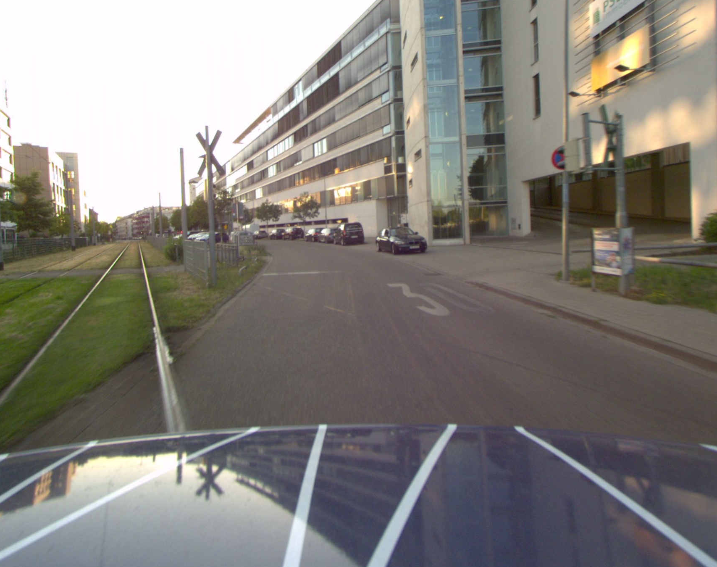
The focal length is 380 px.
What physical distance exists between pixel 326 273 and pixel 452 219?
15541mm

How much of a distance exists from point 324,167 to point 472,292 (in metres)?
42.5

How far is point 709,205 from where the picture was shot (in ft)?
43.7

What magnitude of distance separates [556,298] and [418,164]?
19.0 m

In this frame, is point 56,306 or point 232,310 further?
point 56,306

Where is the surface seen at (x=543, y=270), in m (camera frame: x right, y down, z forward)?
(5.60, -0.47, 12.37)

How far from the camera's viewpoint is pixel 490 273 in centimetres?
1266

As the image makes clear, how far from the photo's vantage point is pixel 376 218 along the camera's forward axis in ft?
132

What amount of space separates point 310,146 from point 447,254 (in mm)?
38452

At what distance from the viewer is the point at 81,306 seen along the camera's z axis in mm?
8953

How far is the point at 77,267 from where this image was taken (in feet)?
63.9

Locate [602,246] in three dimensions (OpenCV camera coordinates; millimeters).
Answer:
(4575, -742, 7662)

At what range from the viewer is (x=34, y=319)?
23.2ft

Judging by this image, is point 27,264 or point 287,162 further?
point 287,162

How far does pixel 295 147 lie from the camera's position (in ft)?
185

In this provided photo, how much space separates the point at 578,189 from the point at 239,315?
35.1 metres

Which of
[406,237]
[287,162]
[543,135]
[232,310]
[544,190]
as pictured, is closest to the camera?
[232,310]

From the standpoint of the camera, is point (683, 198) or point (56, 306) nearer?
point (56, 306)

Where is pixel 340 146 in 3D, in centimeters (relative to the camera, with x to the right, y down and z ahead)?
(-233, -1657, 4456)

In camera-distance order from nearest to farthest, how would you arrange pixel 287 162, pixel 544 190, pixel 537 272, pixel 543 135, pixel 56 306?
pixel 56 306, pixel 537 272, pixel 543 135, pixel 544 190, pixel 287 162

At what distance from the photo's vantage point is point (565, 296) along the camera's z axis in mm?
8592

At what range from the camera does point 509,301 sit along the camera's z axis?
8.44 meters

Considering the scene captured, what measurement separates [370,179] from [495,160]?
14913mm
